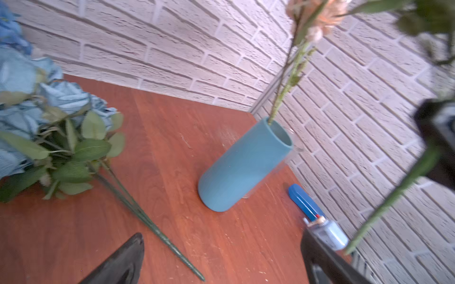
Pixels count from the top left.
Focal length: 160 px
Tearing strips off a print of this image starting at its top, which of the blue vase or the blue handle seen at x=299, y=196 is torn away first?
Answer: the blue vase
Towing the blue vase and the blue handle away from the lens together, is the blue handle the trailing one?
Answer: no
If you rotated this photo by 180 degrees, would the blue handle be the higher of the two, compared with the blue vase?
Answer: yes
Suppose someone pokes the blue handle so it slides right in the picture; does it go away from the centre or toward the centre of the frame?
Answer: away from the centre
Flicking between left and right images of a stereo camera here, which would appear to jump more: the blue handle or the blue vase?
Answer: the blue vase
If a hook dragged the blue handle horizontally until it reached the nearer side edge of the picture, would it move right or left?
Answer: right
